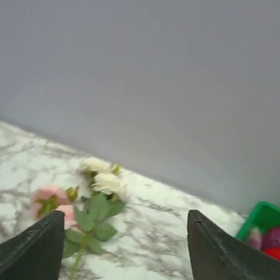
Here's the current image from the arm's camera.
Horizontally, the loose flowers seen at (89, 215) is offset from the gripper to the left.
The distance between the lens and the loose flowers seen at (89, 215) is 58.5 cm.
